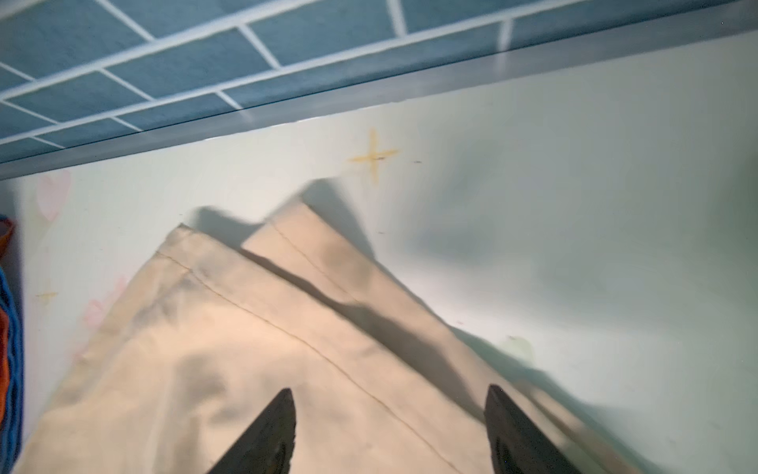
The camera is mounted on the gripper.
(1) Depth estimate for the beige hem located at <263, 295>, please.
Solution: 172 mm
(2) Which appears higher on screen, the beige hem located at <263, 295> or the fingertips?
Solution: the beige hem located at <263, 295>
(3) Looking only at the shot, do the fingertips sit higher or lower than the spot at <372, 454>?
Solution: higher
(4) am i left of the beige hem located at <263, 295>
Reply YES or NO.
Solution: NO
